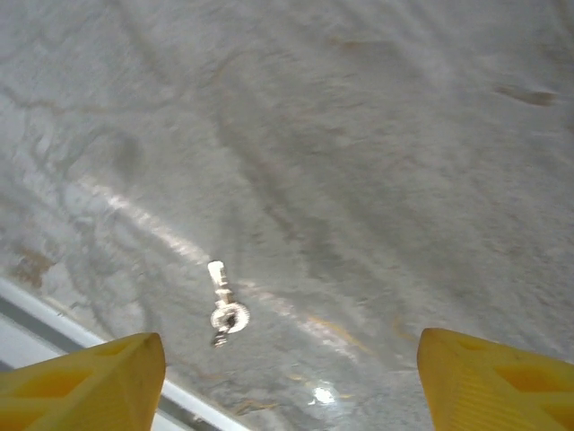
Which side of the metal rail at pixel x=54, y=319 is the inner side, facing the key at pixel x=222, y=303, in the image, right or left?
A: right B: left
A
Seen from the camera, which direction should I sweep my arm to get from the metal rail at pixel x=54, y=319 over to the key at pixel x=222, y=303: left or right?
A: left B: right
B
